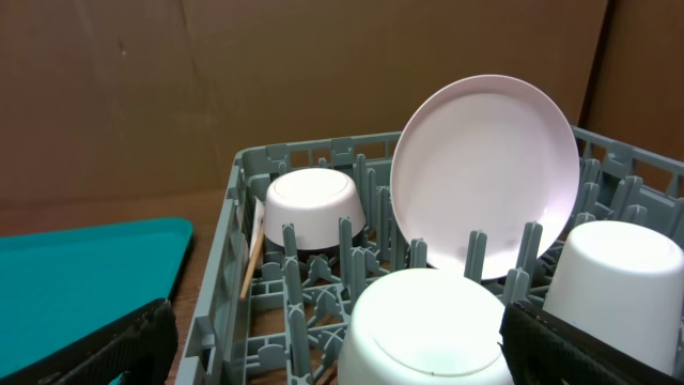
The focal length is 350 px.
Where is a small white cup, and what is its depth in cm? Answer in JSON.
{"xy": [616, 290], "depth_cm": 20.2}
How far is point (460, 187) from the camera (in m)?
0.324
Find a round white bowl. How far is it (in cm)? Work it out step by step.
Location: (312, 196)
Opposite edges: (266, 209), (361, 209)
Size in pixels = 361 − 266 = 95 px
Real size ≈ 10.0 cm
Distance from the camera = focal length × real size ÷ size in pixels = 350 × 10.0 ÷ 95 = 36.8 cm
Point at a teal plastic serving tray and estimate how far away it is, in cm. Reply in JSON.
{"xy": [81, 274], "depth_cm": 41.8}
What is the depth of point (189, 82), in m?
0.537
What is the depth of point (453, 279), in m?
0.226
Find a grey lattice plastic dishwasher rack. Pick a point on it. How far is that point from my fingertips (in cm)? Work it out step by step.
Where the fingertips would meet: pixel (338, 318), depth ≈ 9.5 cm
Grey lattice plastic dishwasher rack: pixel (229, 356), depth ≈ 23.0 cm
Ahead = object depth − fingertip depth = 23.0 − 9.5 = 13.5 cm
Right of the fingertips ≈ -7.3 cm
Down from the fingertips ≈ 7.6 cm
Total distance = √(ahead² + right² + down²) = √(13.5² + (-7.3)² + 7.6²) = 17.1 cm
